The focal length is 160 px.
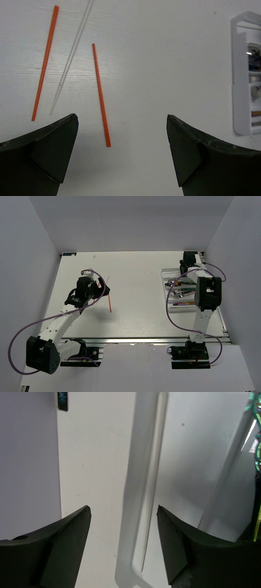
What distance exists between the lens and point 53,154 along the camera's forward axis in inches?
4.01

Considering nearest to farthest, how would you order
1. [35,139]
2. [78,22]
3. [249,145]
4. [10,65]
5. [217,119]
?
[35,139] < [10,65] < [78,22] < [217,119] < [249,145]

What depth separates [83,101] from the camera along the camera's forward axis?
27.7cm

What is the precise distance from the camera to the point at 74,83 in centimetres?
27.2

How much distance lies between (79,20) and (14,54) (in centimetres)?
11.7

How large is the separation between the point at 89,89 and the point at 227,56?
38.3 cm

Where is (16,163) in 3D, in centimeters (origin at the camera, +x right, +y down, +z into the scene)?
(-4.8, 2.8, 6.9)

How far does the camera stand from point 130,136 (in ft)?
1.026

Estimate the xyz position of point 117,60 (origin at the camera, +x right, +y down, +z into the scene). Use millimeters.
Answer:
(-19, -73, 303)

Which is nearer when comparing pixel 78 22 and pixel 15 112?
pixel 15 112

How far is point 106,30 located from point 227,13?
0.362 meters

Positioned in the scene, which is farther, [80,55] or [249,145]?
[249,145]

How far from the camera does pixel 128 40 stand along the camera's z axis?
0.313 metres

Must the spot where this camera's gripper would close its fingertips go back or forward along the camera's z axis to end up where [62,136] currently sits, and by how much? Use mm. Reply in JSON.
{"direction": "back", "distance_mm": 35}

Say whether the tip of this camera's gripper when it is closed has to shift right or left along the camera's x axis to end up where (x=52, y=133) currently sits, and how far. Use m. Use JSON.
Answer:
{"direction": "left", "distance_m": 0.042}

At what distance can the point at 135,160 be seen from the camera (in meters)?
0.317

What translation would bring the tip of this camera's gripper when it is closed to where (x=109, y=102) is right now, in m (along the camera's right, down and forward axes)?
(-0.028, -0.012, 0.147)

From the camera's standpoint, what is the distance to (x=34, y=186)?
0.270 feet

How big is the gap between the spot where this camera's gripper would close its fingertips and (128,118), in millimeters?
163

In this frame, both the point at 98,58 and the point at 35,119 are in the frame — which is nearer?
the point at 35,119

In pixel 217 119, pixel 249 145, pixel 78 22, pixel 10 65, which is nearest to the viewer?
pixel 10 65

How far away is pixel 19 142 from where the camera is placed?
8.0 cm

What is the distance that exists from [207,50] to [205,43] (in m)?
0.017

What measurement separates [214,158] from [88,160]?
0.827ft

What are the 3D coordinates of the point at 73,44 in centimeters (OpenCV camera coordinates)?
(-9.2, -9.3, 27.2)

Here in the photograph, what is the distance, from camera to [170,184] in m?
0.351

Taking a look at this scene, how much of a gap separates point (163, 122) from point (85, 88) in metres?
0.178
